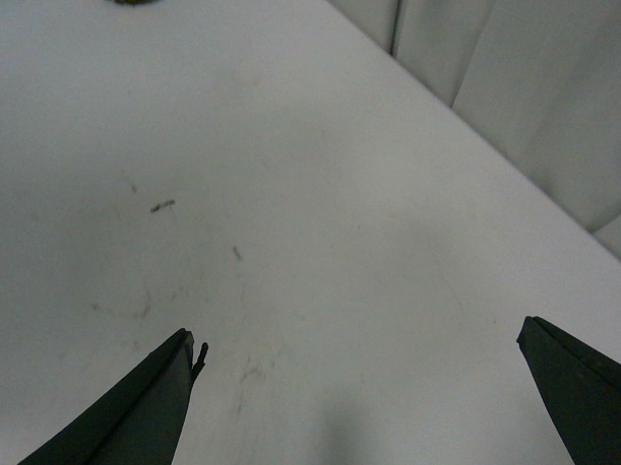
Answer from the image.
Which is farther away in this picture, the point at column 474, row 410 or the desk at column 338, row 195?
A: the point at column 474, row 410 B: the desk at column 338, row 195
B
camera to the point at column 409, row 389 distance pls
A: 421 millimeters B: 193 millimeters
B
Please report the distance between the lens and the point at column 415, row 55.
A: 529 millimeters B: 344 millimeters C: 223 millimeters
B
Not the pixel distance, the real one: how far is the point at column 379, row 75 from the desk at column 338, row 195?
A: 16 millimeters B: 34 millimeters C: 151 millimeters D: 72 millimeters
C
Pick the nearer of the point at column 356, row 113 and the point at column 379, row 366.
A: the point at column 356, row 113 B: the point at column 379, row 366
B
